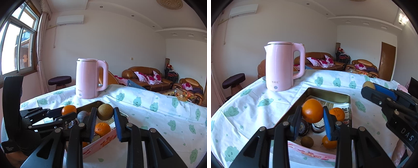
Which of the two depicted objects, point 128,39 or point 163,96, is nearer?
point 163,96

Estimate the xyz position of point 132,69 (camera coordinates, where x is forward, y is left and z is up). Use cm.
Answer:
(245.9, -91.9, 65.3)

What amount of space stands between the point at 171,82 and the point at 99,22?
11.313 feet

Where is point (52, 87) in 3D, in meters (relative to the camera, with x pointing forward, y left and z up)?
(1.854, 1.424, 0.035)

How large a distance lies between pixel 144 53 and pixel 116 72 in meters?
1.482

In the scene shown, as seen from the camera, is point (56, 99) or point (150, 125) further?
point (56, 99)

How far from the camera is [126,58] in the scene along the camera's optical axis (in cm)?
247.5

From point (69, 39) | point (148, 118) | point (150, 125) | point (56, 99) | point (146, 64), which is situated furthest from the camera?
point (146, 64)

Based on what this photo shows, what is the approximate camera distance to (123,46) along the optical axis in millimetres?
2323

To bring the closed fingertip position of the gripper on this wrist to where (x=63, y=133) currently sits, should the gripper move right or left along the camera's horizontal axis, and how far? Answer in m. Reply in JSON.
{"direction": "left", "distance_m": 0.043}

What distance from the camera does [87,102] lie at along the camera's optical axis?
15.33 inches

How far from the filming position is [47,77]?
1849 mm

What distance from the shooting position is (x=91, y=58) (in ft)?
7.039

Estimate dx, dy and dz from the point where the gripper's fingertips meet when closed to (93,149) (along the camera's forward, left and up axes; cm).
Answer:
(1.3, 2.7, -10.3)

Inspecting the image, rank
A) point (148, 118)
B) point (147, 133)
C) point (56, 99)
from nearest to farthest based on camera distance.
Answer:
point (147, 133), point (148, 118), point (56, 99)

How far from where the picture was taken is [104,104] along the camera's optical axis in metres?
0.118

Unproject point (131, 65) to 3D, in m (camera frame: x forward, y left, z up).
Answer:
(2.611, -0.965, 0.826)

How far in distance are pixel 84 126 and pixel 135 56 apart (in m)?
2.987

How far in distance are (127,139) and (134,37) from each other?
10.456 feet

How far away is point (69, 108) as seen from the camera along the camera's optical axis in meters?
0.167

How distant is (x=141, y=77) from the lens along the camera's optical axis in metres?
2.067

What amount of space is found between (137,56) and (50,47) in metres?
2.934

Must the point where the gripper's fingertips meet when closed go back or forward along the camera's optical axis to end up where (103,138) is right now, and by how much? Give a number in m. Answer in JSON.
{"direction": "forward", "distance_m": 0.028}

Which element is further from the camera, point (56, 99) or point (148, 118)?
point (56, 99)

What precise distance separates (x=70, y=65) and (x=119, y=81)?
145.1cm

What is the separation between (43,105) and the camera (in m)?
0.306

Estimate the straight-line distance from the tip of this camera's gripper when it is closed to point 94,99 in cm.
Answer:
30.0
